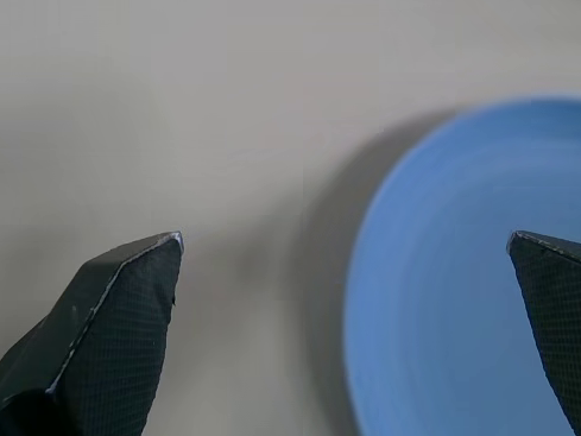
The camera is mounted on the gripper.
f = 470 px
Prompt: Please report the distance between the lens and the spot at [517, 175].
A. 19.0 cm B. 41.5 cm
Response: A. 19.0 cm

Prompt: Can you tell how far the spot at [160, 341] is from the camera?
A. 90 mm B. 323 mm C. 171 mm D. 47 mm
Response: A. 90 mm

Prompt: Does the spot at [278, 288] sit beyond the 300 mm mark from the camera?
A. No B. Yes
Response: A. No

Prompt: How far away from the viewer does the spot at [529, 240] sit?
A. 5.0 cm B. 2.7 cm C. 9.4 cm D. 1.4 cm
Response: C. 9.4 cm

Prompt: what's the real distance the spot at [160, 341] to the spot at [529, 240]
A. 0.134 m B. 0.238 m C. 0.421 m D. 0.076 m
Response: D. 0.076 m

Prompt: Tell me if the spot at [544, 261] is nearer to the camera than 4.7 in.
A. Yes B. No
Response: A. Yes

